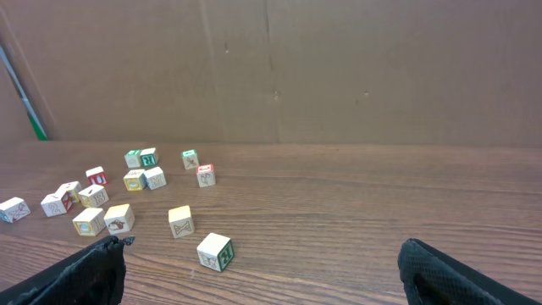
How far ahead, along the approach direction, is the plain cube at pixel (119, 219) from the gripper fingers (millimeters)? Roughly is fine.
250
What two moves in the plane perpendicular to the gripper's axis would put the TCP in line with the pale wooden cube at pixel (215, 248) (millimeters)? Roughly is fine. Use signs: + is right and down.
[-63, 164]
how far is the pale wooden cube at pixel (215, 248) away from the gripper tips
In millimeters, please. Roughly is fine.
246
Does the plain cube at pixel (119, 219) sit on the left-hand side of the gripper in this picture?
Yes.
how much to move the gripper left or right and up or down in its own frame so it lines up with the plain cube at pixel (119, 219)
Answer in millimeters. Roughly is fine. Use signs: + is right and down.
[-220, 187]
